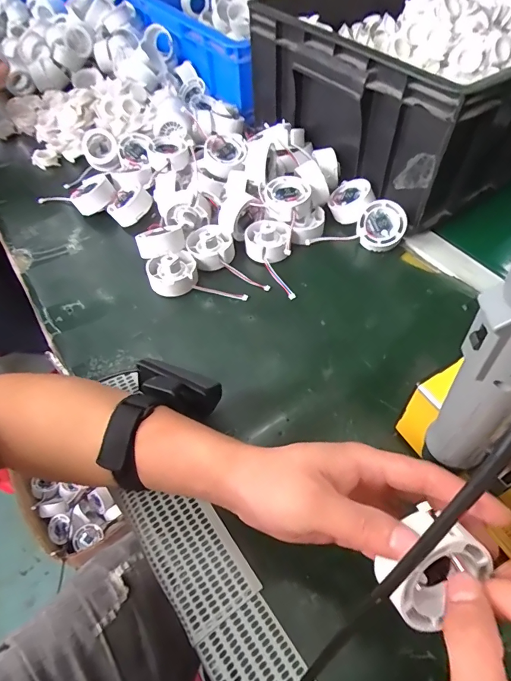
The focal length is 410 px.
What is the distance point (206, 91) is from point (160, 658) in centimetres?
80.8

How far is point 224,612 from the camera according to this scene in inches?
11.12

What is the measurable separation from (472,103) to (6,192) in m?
0.61

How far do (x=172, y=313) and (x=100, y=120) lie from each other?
1.419ft

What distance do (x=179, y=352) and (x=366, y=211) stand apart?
0.27 meters

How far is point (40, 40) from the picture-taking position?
79.8cm

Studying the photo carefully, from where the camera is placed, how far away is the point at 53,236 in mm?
545

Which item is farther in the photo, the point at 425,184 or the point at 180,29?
the point at 180,29

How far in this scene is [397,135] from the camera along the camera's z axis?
0.46 metres

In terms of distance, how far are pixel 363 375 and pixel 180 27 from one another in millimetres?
665

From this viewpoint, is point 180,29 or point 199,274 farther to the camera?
point 180,29

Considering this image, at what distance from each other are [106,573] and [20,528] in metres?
0.72

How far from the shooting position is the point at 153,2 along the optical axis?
767mm

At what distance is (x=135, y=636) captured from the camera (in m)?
0.45

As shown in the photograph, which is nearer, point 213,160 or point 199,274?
point 199,274

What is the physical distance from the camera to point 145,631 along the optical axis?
0.46m

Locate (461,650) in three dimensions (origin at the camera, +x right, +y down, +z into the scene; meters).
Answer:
(0.089, 0.134, 0.178)

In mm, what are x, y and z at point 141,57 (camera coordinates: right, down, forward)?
(-188, -465, 677)

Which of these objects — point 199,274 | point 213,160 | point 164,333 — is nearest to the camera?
point 164,333

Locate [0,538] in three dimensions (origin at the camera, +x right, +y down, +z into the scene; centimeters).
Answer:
(-63.4, 49.3, 102.6)

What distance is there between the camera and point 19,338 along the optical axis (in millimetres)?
806

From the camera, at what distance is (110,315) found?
17.82 inches

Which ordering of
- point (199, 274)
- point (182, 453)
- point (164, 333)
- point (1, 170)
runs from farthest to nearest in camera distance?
point (1, 170)
point (199, 274)
point (164, 333)
point (182, 453)
